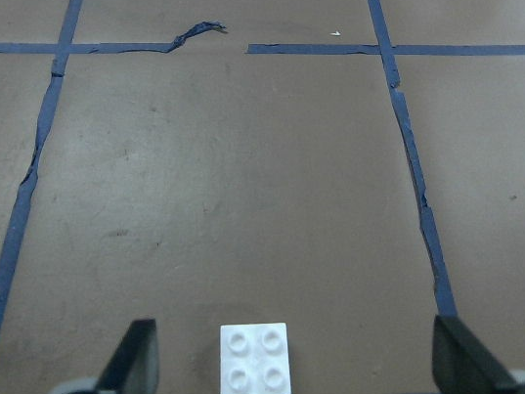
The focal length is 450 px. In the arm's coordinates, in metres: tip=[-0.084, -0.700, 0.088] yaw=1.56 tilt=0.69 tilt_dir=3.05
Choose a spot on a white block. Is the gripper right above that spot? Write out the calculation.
White block: pixel (253, 350)
Spot straight below the gripper: (277, 360)
Error right in the picture ~ -0.011 m
Error up in the picture ~ 0.005 m
Picture right, in the arm's axes = (cos(yaw), sin(yaw)) = (cos(1.56), sin(1.56)) = (0.011, 1.000)
Picture up, in the arm's axes = (-sin(yaw), cos(yaw)) = (-1.000, 0.011)
Move = error right * picture right + error up * picture up = -0.011 * (0.011, 1.000) + 0.005 * (-1.000, 0.011) = (-0.005, -0.011) m
Goal = tip + move = (-0.084, -0.700) + (-0.005, -0.011) = (-0.089, -0.711) m
Length of the move = sqrt((-0.005)**2 + (-0.011)**2) = 0.012 m
Lined up (within 0.02 m)? 0.012 < 0.02, so yes
